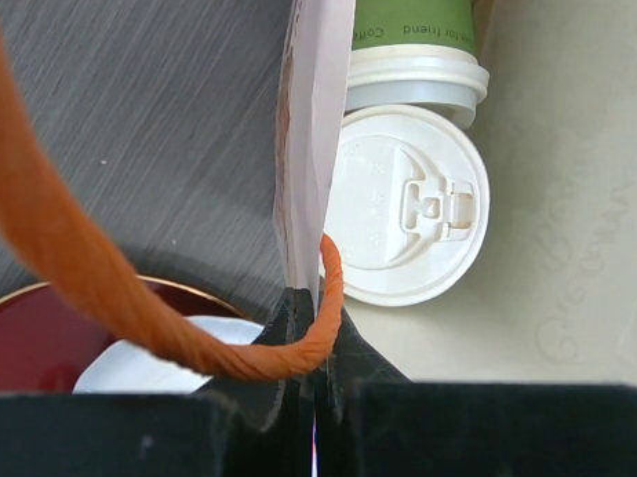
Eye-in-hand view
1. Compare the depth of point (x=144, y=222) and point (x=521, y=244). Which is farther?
Point (x=144, y=222).
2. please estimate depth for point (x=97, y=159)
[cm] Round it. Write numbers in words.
Thirty-seven centimetres.
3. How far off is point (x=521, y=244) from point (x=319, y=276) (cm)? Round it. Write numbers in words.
Fourteen centimetres.
